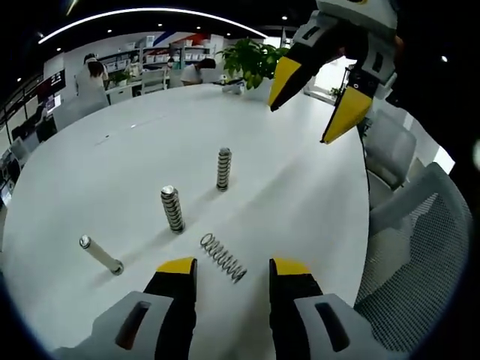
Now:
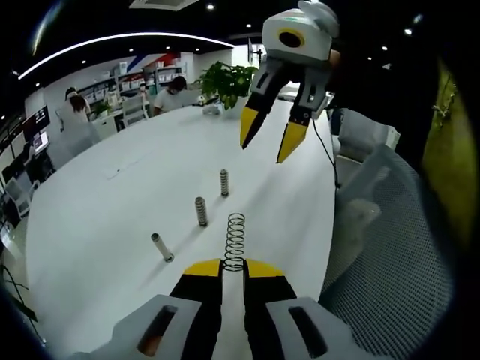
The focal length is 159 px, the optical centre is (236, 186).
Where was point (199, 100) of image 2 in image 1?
[221, 79]
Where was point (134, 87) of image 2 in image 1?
[158, 61]
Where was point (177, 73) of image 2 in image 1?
[205, 54]
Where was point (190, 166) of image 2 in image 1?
[187, 142]
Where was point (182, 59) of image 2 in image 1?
[212, 41]
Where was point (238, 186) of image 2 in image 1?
[243, 177]
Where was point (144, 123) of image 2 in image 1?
[156, 93]
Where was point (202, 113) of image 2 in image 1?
[222, 91]
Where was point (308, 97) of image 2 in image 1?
moved
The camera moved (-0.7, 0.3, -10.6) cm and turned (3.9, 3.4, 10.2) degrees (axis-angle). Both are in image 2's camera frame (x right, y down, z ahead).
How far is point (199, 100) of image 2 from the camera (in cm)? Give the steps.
Same point in image 1: (221, 79)
Lens distortion: too large to triangulate
Depth by eye: about 125.2 cm
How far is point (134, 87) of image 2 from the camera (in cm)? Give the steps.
Same point in image 1: (158, 61)
Lens distortion: too large to triangulate
Depth by eye: about 355.0 cm
